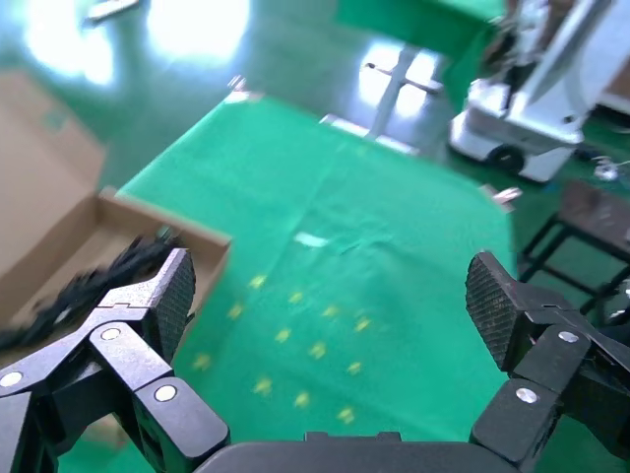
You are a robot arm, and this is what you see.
1. closer to camera: point (2, 332) or point (536, 178)?
point (2, 332)
2. Give the depth of point (174, 93) relative to the camera.
about 209 cm
3. closest to cam between point (246, 36) and point (465, 164)?
point (465, 164)
4. 100 cm — is point (7, 60) closer than that to the camera?
no
5. Not the pixel distance, the real one: how far is point (465, 164) from point (7, 60)?
about 233 cm
6. Distance of point (383, 105) from the lens?
about 214 cm
